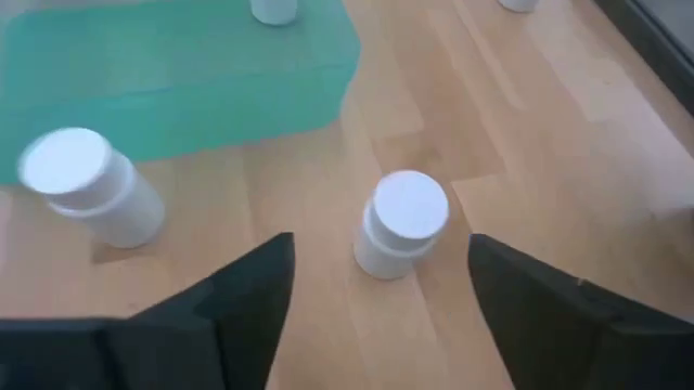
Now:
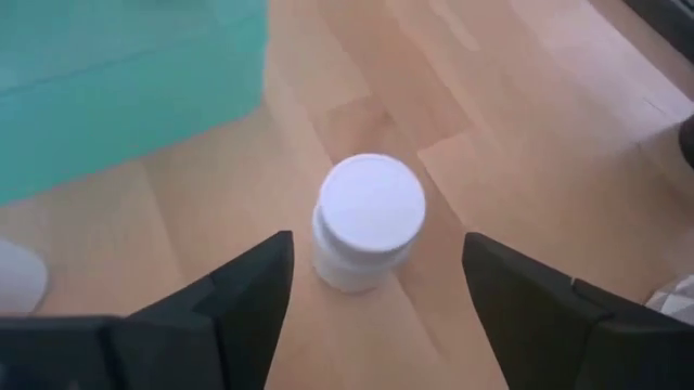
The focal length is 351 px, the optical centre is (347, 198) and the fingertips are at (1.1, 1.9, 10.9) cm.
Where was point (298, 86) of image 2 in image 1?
[367, 113]
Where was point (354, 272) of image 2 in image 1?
[386, 254]
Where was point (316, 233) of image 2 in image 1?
[364, 221]
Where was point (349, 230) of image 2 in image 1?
[391, 218]
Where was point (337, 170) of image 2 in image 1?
[390, 178]
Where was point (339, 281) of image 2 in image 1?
[371, 266]
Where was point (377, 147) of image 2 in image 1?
[421, 171]
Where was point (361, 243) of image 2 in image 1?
[397, 229]
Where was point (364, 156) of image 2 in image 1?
[410, 172]
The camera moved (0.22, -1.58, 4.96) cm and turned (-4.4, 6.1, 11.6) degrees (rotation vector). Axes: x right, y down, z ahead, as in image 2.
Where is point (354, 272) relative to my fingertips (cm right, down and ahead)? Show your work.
Same point in image 1: (386, 254)
Lens distortion: small
Without the rotation = (386, 254) rotated by (4.4, -6.1, -11.6) degrees = (356, 221)
Shift in y = 221 - 272 = -51 px
Pixels from centre = 221 - 198 = 23 px
Depth = (focal length * move down - pixels from centre * move ahead) / shift = (351 * (-1.58) - 23 * 4.96) / (-51) = (-554.58 - 114.08) / (-51) = -668.66 / (-51) = 13.1 cm
Right of the camera = (x - centre x) * depth / focal length = (354 - 347) * 13.1 / 351 = 0.3 cm
Down from the camera = (y - centre y) * depth / focal length = (272 - 198) * 13.1 / 351 = 2.8 cm
From the fingertips = (right, down, depth) - fingertips = (0.3, 2.8, 13.1) - (1.1, 1.9, 10.9) = (-0.8, 0.9, 2.2) cm
If I closed now, would that point be between the fingertips? no
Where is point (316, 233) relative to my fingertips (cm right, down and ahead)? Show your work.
Same point in image 1: (364, 221)
Lens distortion: small
Without the rotation = (364, 221) rotated by (4.4, -6.1, -11.6) degrees = (328, 194)
Shift in y = 194 - 233 = -39 px
Pixels from centre = 194 - 198 = -4 px
Depth = (focal length * move down - pixels from centre * move ahead) / shift = (351 * (-1.58) - (-4) * 4.96) / (-39) = (-554.58 - (-19.84)) / (-39) = -534.74 / (-39) = 13.7 cm
Right of the camera = (x - centre x) * depth / focal length = (316 - 347) * 13.7 / 351 = -1.2 cm
Down from the camera = (y - centre y) * depth / focal length = (233 - 198) * 13.7 / 351 = 1.4 cm
From the fingertips = (right, down, depth) - fingertips = (-1.2, 1.4, 13.7) - (1.1, 1.9, 10.9) = (-2.3, -0.5, 2.8) cm
If I closed now, would that point be between the fingertips? no
